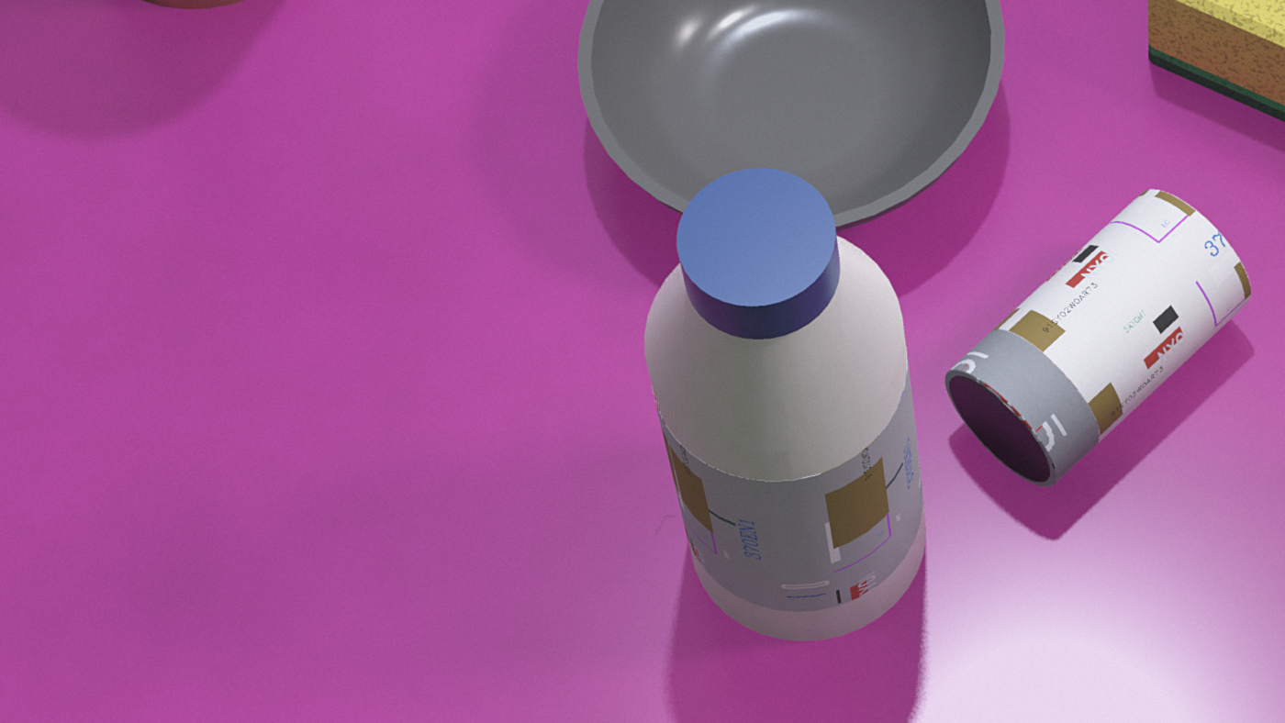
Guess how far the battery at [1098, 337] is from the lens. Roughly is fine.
84 cm or so.
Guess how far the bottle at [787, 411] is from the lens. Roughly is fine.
77 cm or so.
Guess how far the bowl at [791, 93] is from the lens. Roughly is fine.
91 cm or so.
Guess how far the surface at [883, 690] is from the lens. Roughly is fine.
84 cm or so.
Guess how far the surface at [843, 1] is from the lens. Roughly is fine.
92 cm or so.
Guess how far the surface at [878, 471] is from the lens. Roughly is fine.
80 cm or so.
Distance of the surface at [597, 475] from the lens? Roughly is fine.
Around 88 cm.
